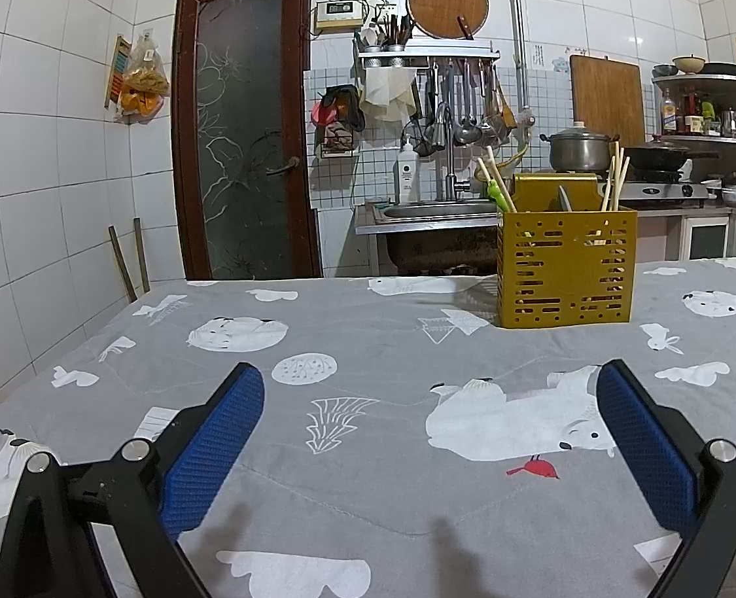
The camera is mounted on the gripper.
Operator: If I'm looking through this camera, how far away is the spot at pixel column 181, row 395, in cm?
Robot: 32.7 cm
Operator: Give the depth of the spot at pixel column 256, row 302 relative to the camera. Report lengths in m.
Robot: 0.551 m
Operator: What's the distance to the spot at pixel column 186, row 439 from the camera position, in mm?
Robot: 78 mm
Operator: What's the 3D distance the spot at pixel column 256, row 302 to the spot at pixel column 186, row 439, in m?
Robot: 0.488 m
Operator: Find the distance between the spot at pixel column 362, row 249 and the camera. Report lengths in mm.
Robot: 1732 mm
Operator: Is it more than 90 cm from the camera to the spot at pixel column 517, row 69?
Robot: yes
